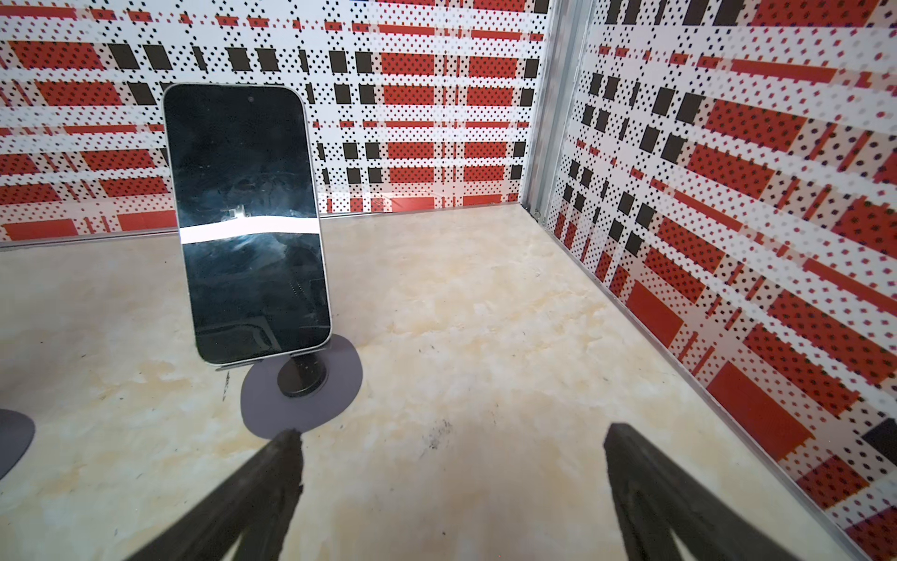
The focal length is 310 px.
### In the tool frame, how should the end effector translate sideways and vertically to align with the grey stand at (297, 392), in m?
left 0.112 m, then down 0.082 m

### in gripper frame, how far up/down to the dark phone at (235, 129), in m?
up 0.078 m

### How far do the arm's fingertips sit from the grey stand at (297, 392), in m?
0.174 m

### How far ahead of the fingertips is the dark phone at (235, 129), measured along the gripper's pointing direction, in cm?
13.2 cm

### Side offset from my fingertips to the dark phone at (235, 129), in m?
left 0.126 m

